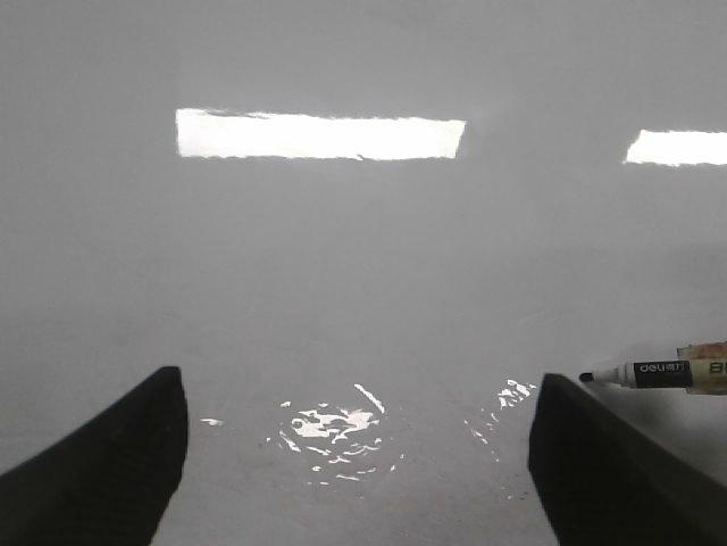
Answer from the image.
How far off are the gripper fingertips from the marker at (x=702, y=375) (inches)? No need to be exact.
Around 9 inches
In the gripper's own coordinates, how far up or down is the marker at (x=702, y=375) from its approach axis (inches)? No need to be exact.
Down: 3 inches
